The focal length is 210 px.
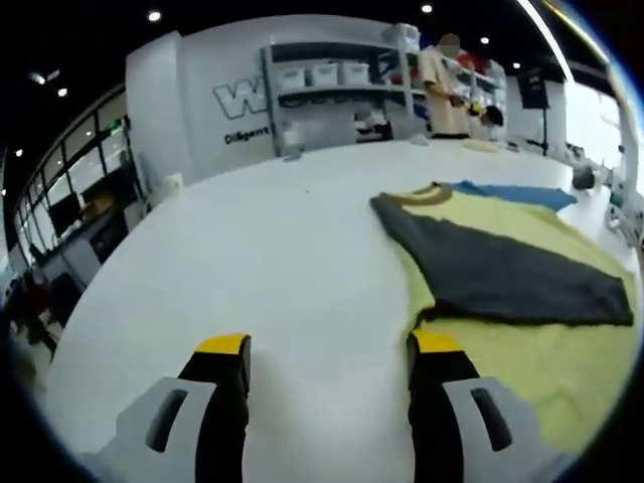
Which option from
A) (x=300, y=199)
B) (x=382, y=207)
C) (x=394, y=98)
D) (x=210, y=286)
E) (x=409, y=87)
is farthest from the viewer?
(x=394, y=98)

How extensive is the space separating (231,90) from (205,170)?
3.357ft

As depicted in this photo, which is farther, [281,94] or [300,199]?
[281,94]

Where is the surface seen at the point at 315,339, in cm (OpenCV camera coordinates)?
(-0.8, 6.6, 13.3)

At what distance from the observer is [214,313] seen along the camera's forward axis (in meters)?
0.16

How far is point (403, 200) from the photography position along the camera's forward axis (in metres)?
0.29

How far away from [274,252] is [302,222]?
0.226 feet

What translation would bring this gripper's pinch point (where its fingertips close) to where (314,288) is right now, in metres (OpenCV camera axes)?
(-0.008, -0.011, 0.053)

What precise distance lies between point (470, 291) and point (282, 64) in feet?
9.23

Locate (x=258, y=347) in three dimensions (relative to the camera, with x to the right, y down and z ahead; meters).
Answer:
(-0.048, 0.073, 0.130)

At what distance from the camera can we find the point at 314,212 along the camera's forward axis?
308 mm

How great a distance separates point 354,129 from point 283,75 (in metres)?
0.90

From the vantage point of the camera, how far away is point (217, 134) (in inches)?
80.27

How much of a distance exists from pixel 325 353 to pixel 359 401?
0.04 meters

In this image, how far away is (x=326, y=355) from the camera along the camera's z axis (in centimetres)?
12.2

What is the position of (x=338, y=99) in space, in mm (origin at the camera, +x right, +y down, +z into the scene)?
(151, -1832, 2314)

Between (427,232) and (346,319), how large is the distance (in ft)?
0.43

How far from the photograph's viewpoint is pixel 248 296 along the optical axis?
17.6 cm

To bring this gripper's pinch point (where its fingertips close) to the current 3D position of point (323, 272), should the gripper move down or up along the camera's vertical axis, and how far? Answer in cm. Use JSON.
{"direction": "up", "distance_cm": 2.3}

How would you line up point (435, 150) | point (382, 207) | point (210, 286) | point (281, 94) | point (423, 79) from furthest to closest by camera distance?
point (281, 94) > point (423, 79) > point (435, 150) > point (382, 207) > point (210, 286)

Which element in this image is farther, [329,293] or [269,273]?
[269,273]

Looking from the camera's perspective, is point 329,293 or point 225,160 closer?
point 329,293

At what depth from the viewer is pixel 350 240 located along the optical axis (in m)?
0.23

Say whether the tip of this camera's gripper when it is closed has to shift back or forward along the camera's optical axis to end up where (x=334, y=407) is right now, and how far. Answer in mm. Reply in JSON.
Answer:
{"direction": "back", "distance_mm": 33}

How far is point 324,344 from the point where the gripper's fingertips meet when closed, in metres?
0.02

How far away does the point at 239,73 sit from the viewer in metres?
1.77

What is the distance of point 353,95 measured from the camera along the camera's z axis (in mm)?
2317
